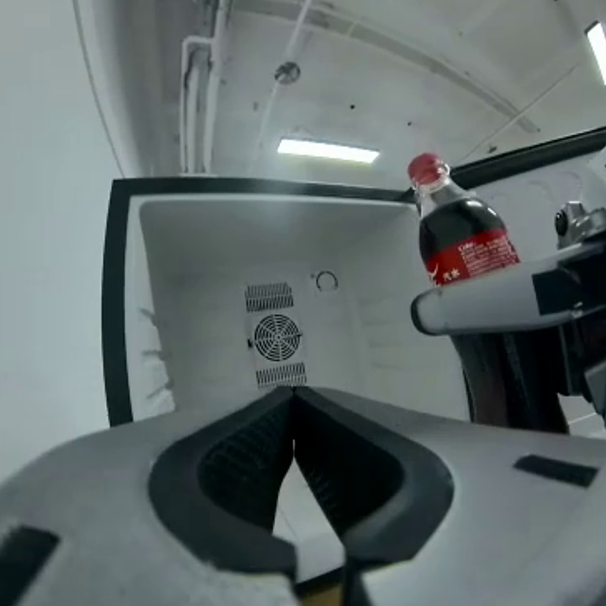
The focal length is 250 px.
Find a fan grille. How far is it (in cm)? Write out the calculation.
Position in the image: (277, 338)
Edges: (260, 321), (292, 353)
Size in pixels = √((292 − 260)² + (353 − 321)²) = 45 px
Actual size ≈ 8.1 cm
Distance from the camera = focal length × actual size / size in pixels = 250 × 8.1 / 45 = 45.0 cm
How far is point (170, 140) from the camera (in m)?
2.75
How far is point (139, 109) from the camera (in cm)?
172.2
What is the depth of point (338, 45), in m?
2.02
